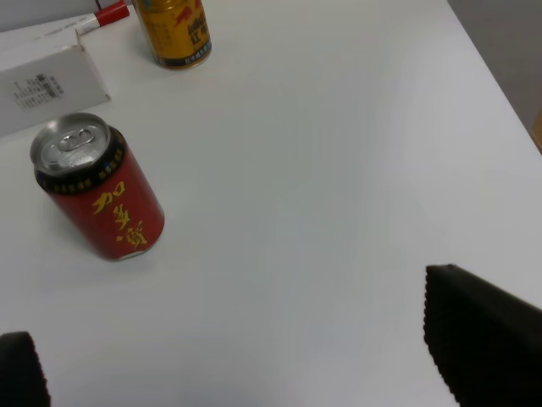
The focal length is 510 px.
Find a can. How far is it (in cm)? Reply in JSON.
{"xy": [87, 169], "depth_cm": 33.7}
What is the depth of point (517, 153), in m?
0.45
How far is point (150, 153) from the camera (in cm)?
49.0
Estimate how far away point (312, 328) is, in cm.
36.5
